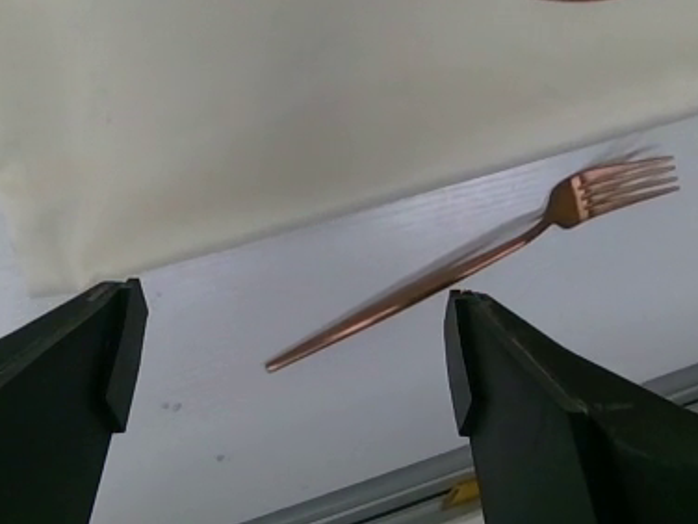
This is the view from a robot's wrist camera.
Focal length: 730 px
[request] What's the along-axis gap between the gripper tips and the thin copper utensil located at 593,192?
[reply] around 15.8 cm
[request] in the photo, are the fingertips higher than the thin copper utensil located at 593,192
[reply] no
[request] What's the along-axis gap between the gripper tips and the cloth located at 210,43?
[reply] around 15.0 cm
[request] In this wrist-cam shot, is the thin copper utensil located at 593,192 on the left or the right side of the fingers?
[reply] right
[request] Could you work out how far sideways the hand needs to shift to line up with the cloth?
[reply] 3.7 cm left
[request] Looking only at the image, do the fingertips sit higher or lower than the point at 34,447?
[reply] higher
